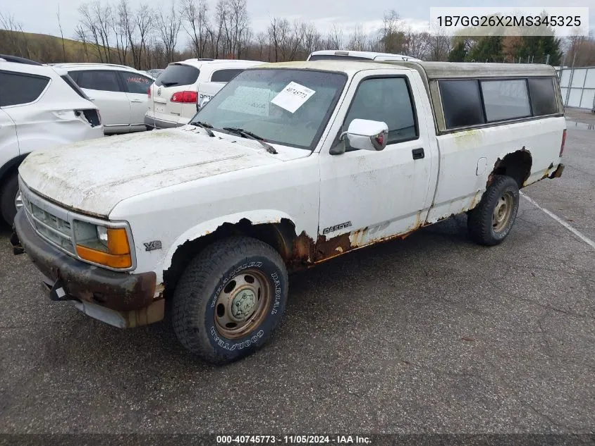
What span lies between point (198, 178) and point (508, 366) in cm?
236

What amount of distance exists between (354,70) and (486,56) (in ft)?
173

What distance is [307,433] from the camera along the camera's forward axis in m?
2.51

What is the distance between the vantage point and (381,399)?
2.78m

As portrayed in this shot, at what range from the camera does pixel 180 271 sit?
296 cm

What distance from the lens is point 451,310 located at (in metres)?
3.85

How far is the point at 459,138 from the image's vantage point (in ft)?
14.0

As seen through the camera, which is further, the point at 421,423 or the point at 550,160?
the point at 550,160

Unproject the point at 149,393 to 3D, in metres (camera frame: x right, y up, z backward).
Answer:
(-0.87, -1.00, -2.76)

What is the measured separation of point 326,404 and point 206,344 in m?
0.80

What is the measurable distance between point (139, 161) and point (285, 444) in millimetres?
1853

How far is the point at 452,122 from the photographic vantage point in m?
4.28

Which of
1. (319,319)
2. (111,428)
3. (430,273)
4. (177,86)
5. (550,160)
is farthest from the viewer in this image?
(177,86)

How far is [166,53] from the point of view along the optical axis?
39.1m

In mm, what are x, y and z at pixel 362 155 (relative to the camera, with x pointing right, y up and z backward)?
(474, 492, -3426)

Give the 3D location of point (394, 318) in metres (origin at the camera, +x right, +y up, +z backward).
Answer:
(0.76, -0.75, -3.69)

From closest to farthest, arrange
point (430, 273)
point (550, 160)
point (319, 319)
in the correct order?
point (319, 319)
point (430, 273)
point (550, 160)

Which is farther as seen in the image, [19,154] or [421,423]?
[19,154]

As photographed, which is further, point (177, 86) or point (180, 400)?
point (177, 86)

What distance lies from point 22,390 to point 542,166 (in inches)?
217

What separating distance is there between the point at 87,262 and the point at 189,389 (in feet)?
3.14

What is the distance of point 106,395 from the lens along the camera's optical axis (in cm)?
273

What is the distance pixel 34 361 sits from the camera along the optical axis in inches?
118
